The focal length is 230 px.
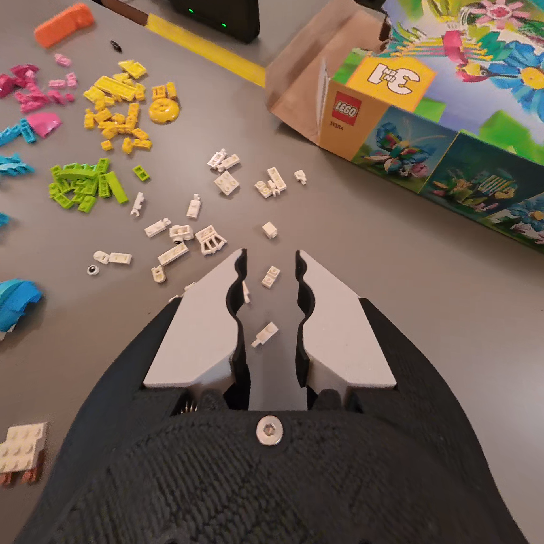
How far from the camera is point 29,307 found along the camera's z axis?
18.3cm

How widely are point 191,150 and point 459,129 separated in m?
0.216

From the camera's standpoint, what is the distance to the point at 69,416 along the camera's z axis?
0.522 ft

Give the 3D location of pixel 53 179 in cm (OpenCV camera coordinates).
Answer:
(-20.3, -8.6, 21.3)

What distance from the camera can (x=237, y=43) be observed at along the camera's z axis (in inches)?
10.59

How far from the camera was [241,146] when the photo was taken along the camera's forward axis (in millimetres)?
224

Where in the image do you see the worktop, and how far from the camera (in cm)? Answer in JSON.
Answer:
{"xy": [382, 265], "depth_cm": 18.4}

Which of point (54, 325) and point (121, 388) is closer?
point (121, 388)

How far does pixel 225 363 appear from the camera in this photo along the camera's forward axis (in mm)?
69

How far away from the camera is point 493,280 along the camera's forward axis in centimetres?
17.7

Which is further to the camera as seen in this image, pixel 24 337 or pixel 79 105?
pixel 79 105

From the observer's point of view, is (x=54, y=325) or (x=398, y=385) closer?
(x=398, y=385)

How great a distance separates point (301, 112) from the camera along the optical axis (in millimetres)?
223

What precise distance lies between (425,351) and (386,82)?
191 mm

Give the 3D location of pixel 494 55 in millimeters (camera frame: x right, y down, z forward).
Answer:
(155, -151, 160)

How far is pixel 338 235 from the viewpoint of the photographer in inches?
7.59

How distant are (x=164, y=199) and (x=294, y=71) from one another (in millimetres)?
179

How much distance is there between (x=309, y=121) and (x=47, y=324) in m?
0.288
